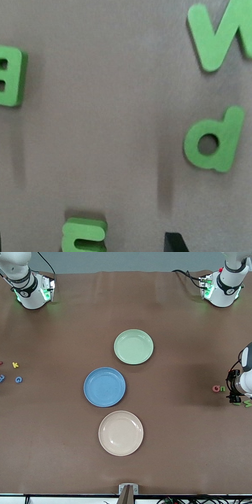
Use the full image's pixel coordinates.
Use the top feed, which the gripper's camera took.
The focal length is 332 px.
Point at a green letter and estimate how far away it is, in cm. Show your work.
Position in the image: (83, 239)
Edges: (61, 240), (103, 243)
Apparent size = √((103 − 61)² + (243 − 240)²) = 42 px
True size ≈ 2.4 cm
Depth = focal length × true size / apparent size = 332 × 2.4 / 42 = 19.0 cm
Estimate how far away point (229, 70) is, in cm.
16.2
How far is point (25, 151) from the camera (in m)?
0.189
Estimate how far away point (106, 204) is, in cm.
18.3
